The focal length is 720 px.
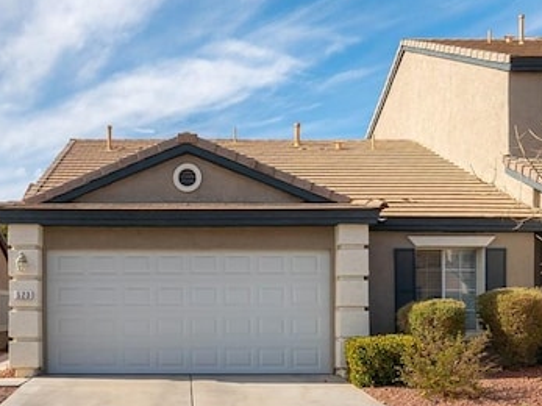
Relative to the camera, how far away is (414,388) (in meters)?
11.2

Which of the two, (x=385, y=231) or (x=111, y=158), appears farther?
(x=111, y=158)

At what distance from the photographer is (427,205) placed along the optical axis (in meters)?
15.0

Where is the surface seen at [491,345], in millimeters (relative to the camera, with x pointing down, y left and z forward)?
(2631, -4031, 13454)

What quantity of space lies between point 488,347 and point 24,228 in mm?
8657

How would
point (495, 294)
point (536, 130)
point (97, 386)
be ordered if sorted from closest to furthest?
1. point (97, 386)
2. point (495, 294)
3. point (536, 130)

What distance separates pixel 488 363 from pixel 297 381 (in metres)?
3.54

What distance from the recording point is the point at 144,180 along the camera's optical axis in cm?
1305

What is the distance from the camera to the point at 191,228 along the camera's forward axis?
42.5 ft

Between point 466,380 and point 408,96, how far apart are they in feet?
42.9

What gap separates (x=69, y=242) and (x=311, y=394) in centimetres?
505

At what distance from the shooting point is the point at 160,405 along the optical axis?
10.1m

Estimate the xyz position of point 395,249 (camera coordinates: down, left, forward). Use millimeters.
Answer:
(905, -2421, 14250)

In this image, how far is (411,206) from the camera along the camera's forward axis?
14892 mm

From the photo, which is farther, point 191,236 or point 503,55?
point 503,55

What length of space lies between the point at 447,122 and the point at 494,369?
8.16 metres

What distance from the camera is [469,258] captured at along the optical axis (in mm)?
14864

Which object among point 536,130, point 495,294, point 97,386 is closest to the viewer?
point 97,386

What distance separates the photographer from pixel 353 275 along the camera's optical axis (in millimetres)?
12787

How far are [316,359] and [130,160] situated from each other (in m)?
4.87

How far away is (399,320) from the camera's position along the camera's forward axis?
13.6m

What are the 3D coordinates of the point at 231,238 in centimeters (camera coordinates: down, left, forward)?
(64, 71, 1301)

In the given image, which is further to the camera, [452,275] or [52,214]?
[452,275]
